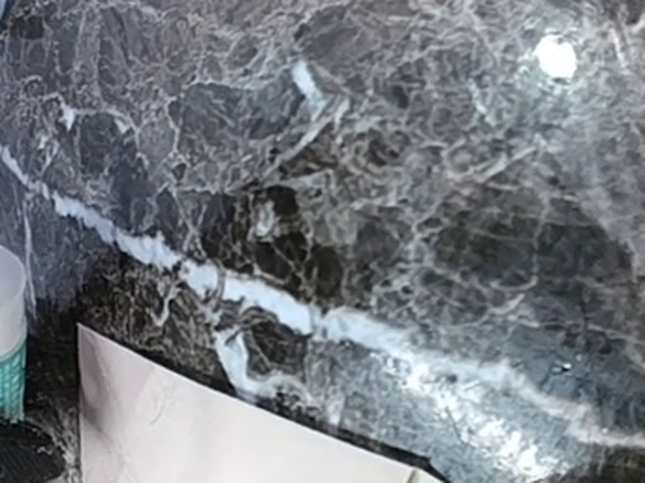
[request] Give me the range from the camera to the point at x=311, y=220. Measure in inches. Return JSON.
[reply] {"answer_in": 4.3}
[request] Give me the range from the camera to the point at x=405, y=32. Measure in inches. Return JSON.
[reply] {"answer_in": 3.8}
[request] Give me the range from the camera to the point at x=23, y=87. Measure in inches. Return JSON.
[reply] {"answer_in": 7.9}
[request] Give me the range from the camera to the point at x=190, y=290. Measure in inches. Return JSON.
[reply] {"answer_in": 5.2}
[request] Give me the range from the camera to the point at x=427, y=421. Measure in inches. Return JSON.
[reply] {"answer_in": 3.7}
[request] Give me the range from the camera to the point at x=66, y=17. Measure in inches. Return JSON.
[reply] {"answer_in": 7.0}
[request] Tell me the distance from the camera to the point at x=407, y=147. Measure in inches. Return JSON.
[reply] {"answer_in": 3.8}
